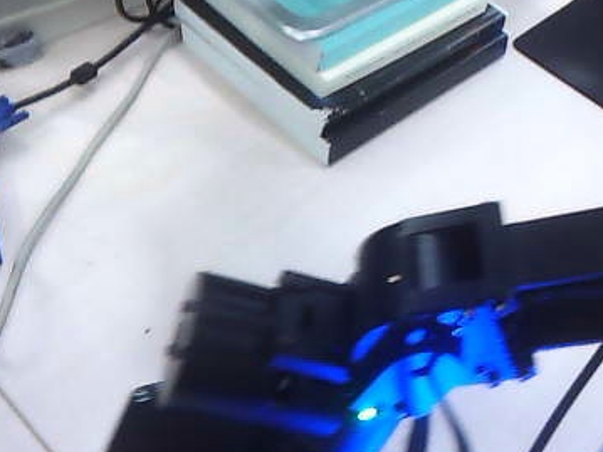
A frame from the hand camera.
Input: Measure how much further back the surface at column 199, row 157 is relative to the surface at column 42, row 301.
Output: Subtracting the depth of the surface at column 42, row 301 from that of the surface at column 199, row 157 gives 0.108 m.
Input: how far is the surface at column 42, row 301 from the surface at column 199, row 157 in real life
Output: The straight-line distance between the surface at column 199, row 157 and the surface at column 42, row 301 is 0.186 m.
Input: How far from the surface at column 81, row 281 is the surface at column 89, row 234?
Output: The straight-line distance between the surface at column 89, row 234 and the surface at column 81, row 281 is 0.044 m.
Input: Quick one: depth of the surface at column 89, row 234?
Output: From the look of it, the surface at column 89, row 234 is 0.618 m from the camera.
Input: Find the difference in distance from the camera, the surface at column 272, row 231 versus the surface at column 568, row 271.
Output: The range offset of the surface at column 272, row 231 beyond the surface at column 568, row 271 is 0.368 m.
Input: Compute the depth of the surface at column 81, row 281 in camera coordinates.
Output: From the lens, the surface at column 81, row 281 is about 0.591 m away.
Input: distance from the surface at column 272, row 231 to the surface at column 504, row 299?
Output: From the surface at column 272, row 231 to the surface at column 504, row 299 it is 0.379 m.
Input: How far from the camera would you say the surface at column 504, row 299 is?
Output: From the viewpoint of this photo, the surface at column 504, row 299 is 0.283 m away.
